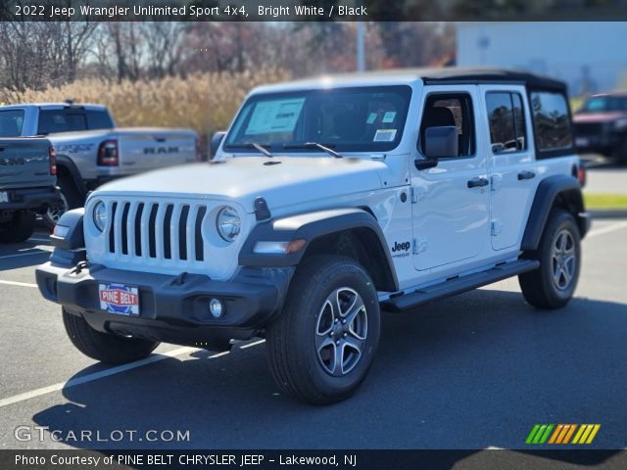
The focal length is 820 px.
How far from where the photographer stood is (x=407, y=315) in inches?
291

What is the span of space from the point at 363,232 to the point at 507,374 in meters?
1.45

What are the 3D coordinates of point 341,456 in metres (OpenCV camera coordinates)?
(0.14, 1.14, 4.21)

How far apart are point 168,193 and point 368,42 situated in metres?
26.1

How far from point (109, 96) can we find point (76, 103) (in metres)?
2.54

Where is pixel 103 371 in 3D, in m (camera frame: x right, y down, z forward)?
(-1.44, 0.93, 5.61)

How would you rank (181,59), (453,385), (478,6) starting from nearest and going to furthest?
(453,385) → (181,59) → (478,6)

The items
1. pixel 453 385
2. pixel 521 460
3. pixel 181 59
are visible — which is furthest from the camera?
pixel 181 59

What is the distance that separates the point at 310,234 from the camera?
4.61m

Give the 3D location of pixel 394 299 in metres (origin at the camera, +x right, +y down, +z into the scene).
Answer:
(0.55, 0.44, 5.59)

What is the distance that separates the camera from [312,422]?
15.3 ft

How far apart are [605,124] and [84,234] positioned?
21516 mm

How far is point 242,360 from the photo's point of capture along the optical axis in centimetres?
591

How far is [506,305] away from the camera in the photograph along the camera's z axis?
25.6 ft

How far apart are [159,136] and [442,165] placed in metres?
6.95

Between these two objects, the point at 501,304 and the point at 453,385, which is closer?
the point at 453,385

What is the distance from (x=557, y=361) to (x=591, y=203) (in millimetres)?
10003

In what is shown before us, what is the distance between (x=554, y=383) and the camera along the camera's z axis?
5.40 m

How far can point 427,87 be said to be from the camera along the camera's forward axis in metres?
6.05

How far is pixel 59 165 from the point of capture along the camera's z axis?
10.7 m

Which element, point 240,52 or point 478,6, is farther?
point 478,6

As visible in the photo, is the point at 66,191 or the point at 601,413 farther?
the point at 66,191

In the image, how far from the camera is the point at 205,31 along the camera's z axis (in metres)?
20.3
